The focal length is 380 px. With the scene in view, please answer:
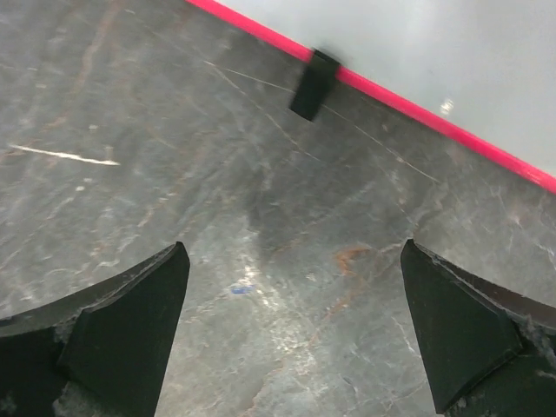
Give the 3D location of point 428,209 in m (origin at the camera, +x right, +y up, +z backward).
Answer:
(0.073, -0.001, -0.176)

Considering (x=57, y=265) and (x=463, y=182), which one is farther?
(x=57, y=265)

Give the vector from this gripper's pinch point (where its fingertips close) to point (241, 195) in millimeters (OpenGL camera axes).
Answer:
(-25, 24, -47)

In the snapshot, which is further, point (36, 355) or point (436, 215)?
point (436, 215)

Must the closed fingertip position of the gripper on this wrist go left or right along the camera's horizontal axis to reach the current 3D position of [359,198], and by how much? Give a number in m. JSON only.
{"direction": "right", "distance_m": 0.033}

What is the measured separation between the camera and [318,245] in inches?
7.50

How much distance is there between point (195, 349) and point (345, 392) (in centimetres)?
8.6

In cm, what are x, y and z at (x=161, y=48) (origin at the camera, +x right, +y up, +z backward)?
(-6.0, 8.3, -19.7)

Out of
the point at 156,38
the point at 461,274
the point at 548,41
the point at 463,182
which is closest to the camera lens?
the point at 461,274

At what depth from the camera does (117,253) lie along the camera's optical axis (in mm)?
217

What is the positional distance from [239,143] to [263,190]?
0.027 meters

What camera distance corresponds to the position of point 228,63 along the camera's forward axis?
190mm

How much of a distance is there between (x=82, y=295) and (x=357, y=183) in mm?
128

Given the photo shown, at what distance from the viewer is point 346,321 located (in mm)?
192

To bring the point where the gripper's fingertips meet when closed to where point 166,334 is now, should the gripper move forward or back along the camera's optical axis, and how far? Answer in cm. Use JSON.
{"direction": "back", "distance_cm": 2.2}

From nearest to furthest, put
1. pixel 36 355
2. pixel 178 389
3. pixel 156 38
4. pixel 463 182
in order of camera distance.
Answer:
pixel 36 355 → pixel 463 182 → pixel 156 38 → pixel 178 389

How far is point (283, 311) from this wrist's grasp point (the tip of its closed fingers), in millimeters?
62

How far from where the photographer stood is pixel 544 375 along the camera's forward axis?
0.061 meters

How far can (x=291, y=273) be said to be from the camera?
195 millimetres

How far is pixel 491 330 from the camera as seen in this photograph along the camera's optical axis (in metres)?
0.078

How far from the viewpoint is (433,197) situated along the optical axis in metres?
0.175

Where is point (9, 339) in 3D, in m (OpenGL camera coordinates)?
(-0.042, -0.020, -0.060)

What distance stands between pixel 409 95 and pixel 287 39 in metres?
0.054

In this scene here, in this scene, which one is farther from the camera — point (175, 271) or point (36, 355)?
point (175, 271)

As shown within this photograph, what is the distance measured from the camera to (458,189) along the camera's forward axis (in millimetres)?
172

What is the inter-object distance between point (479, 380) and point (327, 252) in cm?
10.9

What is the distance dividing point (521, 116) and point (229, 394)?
19.9 cm
